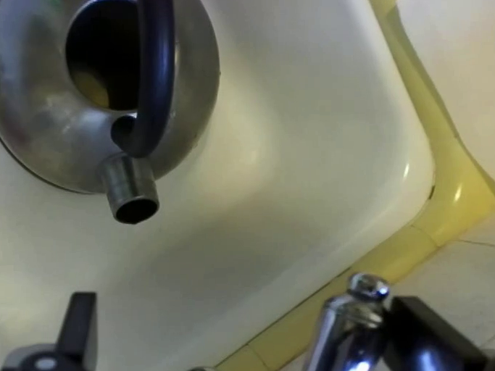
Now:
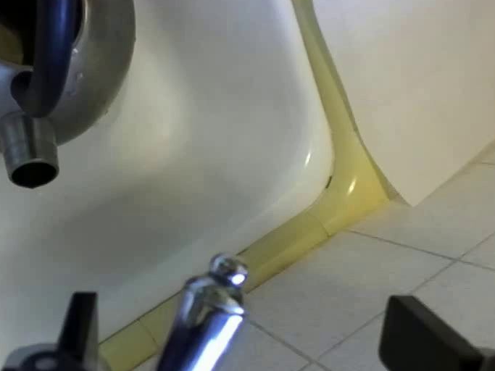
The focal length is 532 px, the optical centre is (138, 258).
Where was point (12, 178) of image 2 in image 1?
[116, 216]
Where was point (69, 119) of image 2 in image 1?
[164, 155]
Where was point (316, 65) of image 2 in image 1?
[408, 77]
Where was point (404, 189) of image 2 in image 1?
out of view
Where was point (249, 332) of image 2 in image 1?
hidden
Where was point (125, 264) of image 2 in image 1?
[227, 290]
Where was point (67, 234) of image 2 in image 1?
[164, 265]
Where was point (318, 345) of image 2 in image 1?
hidden
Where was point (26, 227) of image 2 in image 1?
[125, 262]
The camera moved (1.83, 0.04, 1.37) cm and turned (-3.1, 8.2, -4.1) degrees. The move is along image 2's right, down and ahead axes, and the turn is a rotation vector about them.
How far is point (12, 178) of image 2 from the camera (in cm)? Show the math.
Same point in image 1: (116, 216)
Lens distortion: small
With the camera's turn undone = (116, 216) rotated by (3.1, -8.2, 4.1) degrees = (43, 182)
Parallax in x = 43 − 12 = 31 px
Pixels from centre = 43 − 138 = -95 px
Depth = (focal length × move right − pixels from centre × move ahead) ÷ parallax = (532 × 1.83 − (-95) × 1.37) ÷ 31 = (973.56 − (-130.15)) ÷ 31 = 1103.71 ÷ 31 = 35.6 cm
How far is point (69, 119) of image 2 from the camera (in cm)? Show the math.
Same point in image 1: (164, 155)
Lens distortion: small
With the camera's turn undone = (164, 155) rotated by (3.1, -8.2, 4.1) degrees = (96, 124)
Parallax in x = 96 − 69 = 27 px
Pixels from centre = 96 − 138 = -42 px
Depth = (focal length × move right − pixels from centre × move ahead) ÷ parallax = (532 × 1.83 − (-42) × 1.37) ÷ 27 = (973.56 − (-57.54)) ÷ 27 = 1031.1 ÷ 27 = 38.2 cm
